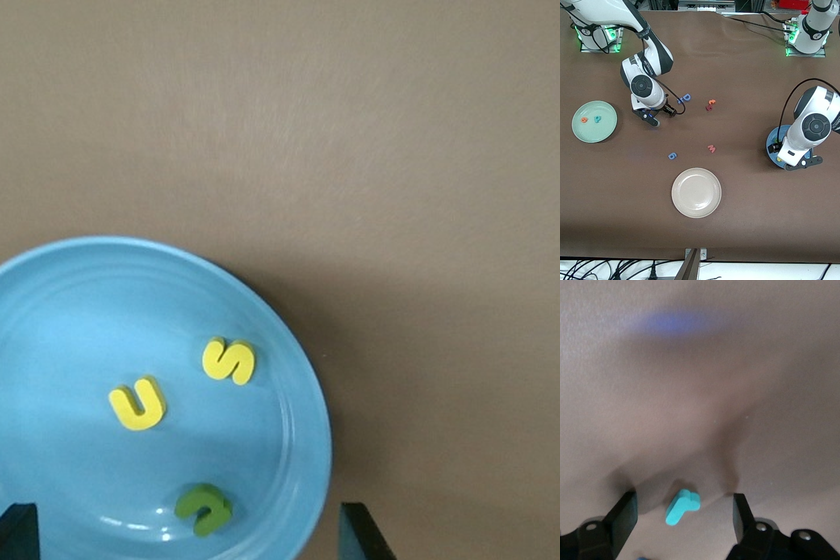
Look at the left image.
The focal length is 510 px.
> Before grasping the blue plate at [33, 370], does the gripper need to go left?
Yes
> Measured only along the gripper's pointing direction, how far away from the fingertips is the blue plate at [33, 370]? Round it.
9 cm
